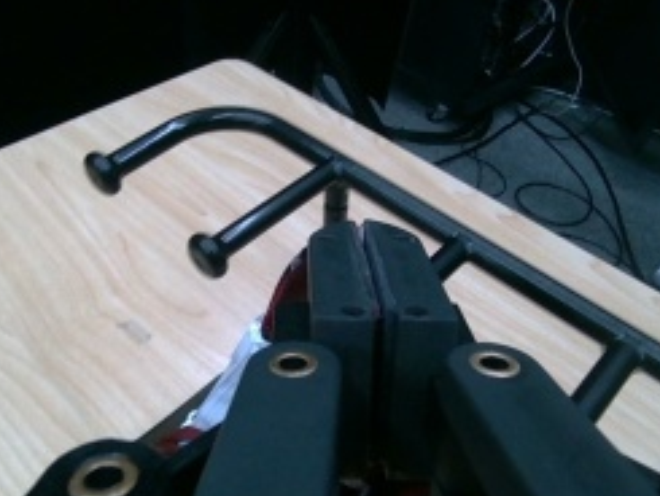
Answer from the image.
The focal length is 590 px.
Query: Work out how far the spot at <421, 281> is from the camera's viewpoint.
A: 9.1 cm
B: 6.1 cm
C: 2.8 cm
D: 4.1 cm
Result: A
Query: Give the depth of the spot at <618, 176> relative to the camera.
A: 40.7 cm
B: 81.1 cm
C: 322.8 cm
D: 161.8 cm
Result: D
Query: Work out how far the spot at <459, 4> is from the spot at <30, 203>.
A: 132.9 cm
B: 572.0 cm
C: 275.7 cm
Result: A
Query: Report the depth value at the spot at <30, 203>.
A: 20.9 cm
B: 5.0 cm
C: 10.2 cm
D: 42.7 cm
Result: D
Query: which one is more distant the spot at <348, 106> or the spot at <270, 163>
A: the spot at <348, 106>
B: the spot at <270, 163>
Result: A
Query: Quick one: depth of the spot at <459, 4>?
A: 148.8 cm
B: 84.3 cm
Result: A
